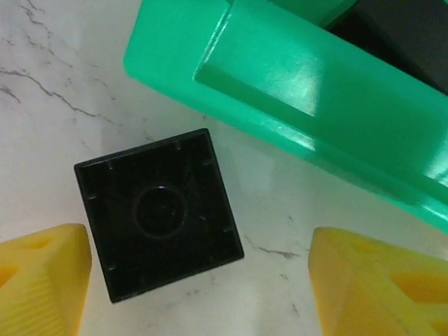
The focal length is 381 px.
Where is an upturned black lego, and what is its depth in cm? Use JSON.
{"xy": [157, 209], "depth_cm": 8.7}
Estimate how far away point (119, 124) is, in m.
0.109
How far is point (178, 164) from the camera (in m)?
0.089
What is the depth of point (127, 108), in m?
0.110
